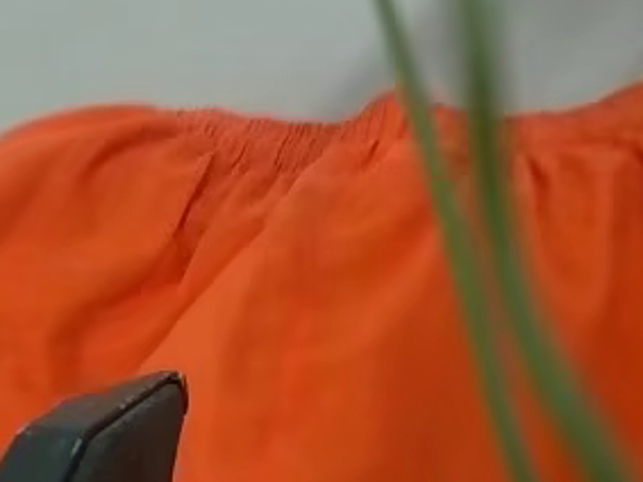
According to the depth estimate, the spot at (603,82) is 35 centimeters from the camera.
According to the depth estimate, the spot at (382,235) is 26 centimeters from the camera.
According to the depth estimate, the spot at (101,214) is 28 centimeters from the camera.
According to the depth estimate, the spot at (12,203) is 28 centimeters from the camera.
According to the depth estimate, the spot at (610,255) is 25 centimeters from the camera.
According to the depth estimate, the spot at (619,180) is 27 centimeters from the camera.
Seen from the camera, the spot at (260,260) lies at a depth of 26 centimeters.
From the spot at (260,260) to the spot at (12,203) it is 8 centimeters.
